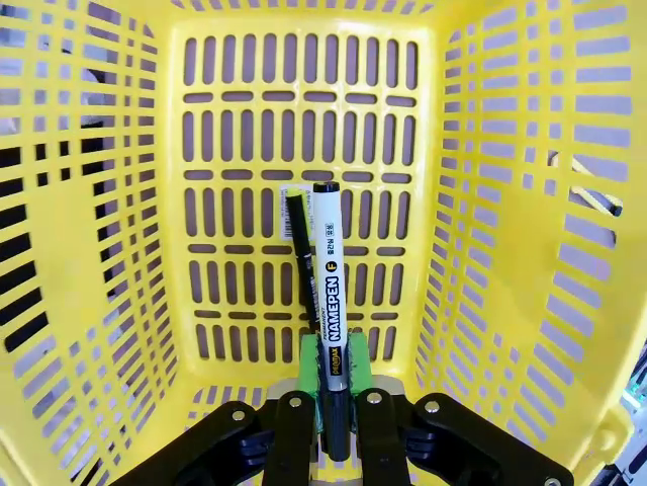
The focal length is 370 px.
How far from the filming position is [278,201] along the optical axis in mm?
249

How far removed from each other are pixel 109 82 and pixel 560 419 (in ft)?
0.893

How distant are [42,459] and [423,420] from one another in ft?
0.540

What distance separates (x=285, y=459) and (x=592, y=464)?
0.126 m

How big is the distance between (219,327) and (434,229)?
0.179 m

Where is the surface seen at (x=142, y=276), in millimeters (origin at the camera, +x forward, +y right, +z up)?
(216, -115, -20)

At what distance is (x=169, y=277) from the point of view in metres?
0.254

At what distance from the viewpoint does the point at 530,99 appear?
140 millimetres

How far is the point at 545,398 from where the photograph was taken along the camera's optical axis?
13.2 cm

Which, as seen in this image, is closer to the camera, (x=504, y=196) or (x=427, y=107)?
(x=504, y=196)

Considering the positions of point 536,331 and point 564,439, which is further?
point 536,331

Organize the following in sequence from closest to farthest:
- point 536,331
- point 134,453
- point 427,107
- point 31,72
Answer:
point 31,72, point 536,331, point 134,453, point 427,107

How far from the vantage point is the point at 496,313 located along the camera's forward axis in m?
0.175

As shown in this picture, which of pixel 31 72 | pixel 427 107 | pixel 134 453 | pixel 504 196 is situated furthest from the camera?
pixel 427 107

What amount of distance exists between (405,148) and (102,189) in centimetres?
19.5

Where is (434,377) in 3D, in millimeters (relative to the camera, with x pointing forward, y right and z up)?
(245, 82, -94)

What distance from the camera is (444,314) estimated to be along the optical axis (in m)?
0.235

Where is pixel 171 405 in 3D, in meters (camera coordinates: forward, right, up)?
(0.244, -0.114, -0.120)

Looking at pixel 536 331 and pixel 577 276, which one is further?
pixel 536 331

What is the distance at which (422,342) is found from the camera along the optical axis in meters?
0.270

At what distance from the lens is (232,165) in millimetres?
240

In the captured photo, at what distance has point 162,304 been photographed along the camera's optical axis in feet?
0.806

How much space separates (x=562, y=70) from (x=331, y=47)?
154 mm
